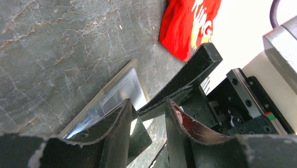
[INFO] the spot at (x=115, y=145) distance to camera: 7.7cm
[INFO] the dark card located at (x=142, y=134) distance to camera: 19.2cm
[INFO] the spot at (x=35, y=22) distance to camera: 10.9cm
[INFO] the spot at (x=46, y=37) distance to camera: 11.6cm
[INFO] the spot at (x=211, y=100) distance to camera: 18.0cm
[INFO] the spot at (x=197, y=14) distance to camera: 38.8cm
